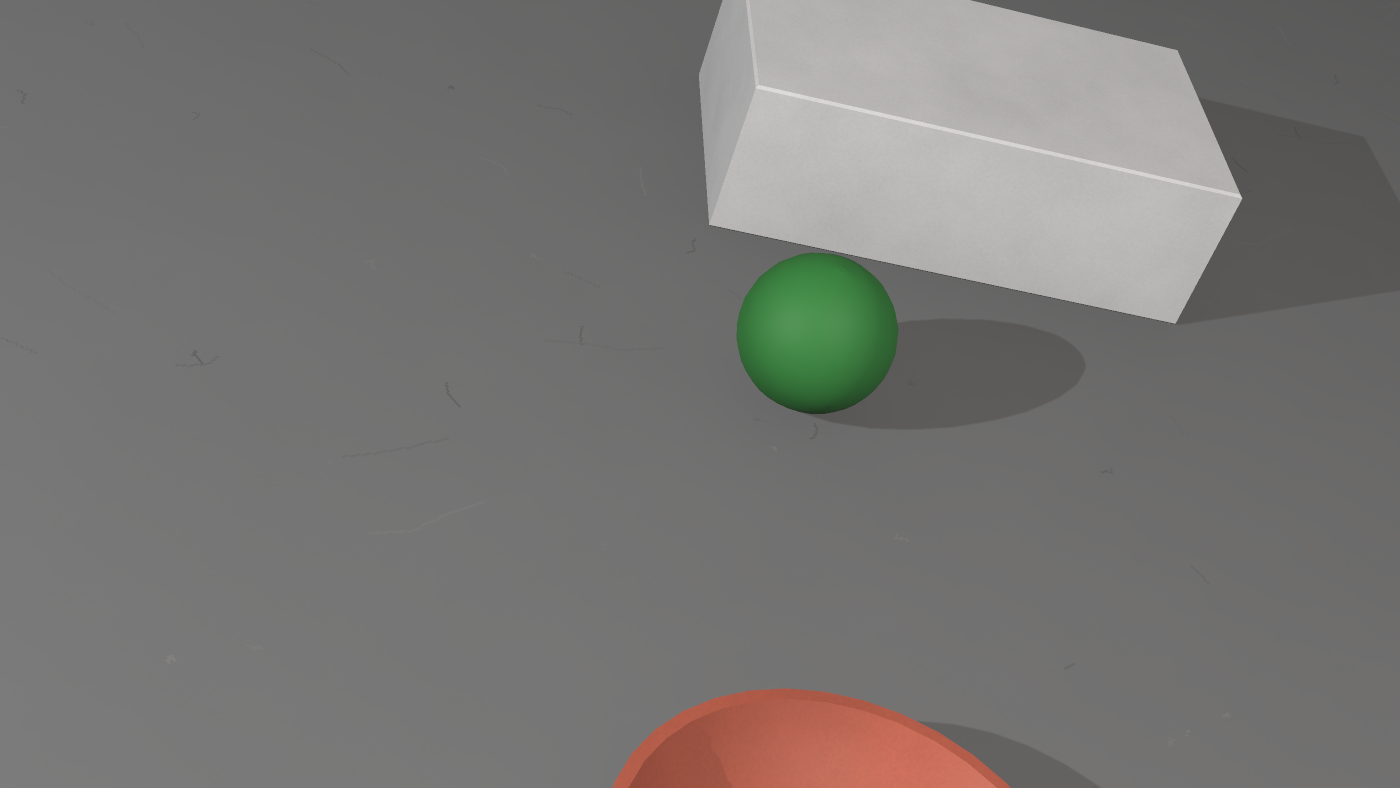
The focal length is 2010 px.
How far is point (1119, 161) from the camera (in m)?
0.595
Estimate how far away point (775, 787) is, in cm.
42.8
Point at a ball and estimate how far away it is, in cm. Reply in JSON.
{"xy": [817, 333], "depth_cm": 51.3}
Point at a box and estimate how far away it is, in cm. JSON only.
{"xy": [966, 147], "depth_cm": 58.5}
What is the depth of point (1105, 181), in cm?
59.4
